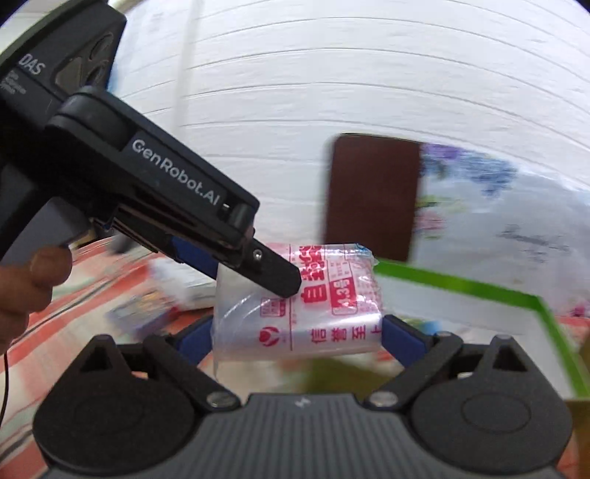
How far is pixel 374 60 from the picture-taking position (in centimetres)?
37.4

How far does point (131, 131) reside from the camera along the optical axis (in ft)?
0.201

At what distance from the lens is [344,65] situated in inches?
15.55

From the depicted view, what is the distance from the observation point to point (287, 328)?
0.122 meters

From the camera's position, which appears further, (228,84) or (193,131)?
(193,131)

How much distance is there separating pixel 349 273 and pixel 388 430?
0.326 feet

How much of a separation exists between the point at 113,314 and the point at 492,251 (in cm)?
56.5

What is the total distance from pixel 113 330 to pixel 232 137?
0.426 meters

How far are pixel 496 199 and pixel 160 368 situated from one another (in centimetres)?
46.8

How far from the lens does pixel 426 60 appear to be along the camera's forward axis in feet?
1.119

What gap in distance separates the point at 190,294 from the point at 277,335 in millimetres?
215

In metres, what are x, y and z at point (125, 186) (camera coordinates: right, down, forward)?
(-0.055, -0.021, 0.071)

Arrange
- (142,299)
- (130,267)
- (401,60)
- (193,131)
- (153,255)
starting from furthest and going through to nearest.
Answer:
(193,131)
(153,255)
(130,267)
(401,60)
(142,299)

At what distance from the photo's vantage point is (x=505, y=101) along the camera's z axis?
0.311m

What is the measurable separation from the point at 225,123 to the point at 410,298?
483mm

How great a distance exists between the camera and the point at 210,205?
78 millimetres

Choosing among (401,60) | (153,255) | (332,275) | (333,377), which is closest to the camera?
(332,275)

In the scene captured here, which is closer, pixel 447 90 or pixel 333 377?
pixel 333 377

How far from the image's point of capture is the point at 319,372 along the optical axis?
219 millimetres

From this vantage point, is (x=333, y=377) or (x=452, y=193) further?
(x=452, y=193)

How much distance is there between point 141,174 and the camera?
0.064 m

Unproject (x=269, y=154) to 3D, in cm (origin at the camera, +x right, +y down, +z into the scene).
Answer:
(-6.4, -18.9, 50.0)

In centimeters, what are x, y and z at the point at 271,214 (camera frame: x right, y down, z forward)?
(-6.3, -7.6, 53.9)
